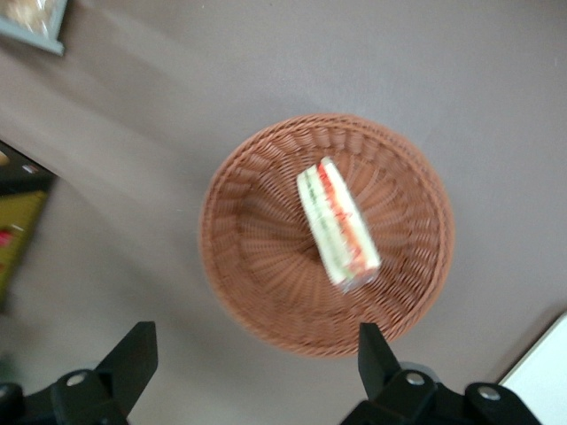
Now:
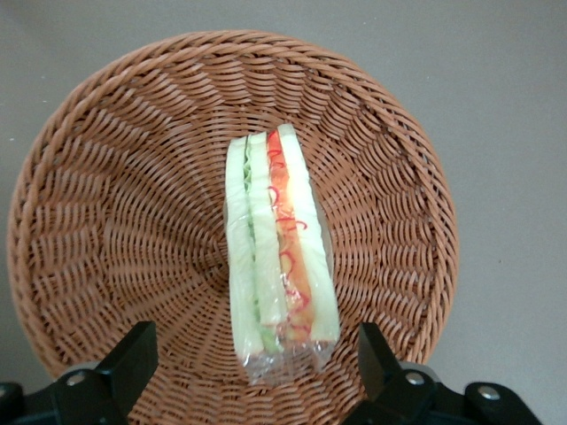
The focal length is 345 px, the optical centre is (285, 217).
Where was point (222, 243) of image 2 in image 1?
[308, 234]
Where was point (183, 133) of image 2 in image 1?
[268, 178]
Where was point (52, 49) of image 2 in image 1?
[185, 154]
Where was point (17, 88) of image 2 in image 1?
[174, 181]
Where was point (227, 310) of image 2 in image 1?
[322, 272]
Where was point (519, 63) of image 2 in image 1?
[466, 63]
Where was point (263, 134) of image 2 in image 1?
[314, 166]
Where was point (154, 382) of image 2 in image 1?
[293, 322]
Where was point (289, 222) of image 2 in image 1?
[341, 215]
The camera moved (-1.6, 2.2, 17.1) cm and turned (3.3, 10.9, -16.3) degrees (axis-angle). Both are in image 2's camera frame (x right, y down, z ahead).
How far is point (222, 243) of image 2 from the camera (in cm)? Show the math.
In image 1: (308, 234)
Lens distortion: small
Without the rotation = (308, 234) rotated by (-3.3, -10.9, 16.3) degrees = (234, 250)
Disparity in x = 234 - 222 = 12 px
Pixels from centre = 234 - 285 = -51 px
Depth = (focal length * move right - pixels from centre * move ahead) / disparity = (345 * (-1.6) - (-51) * 17.1) / 12 = (-552 - (-872.1)) / 12 = 320.1 / 12 = 26.7 cm
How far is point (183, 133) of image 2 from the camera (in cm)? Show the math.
In image 1: (268, 178)
Lens distortion: small
Without the rotation = (268, 178) rotated by (-3.3, -10.9, 16.3) degrees = (211, 184)
Disparity in y = 184 - 133 = 51 px
Pixels from centre = 184 - 217 = -33 px
Depth = (focal length * move down - pixels from centre * move ahead) / disparity = (345 * 2.2 - (-33) * 17.1) / 51 = (759 - (-564.3)) / 51 = 1323.3 / 51 = 25.9 cm
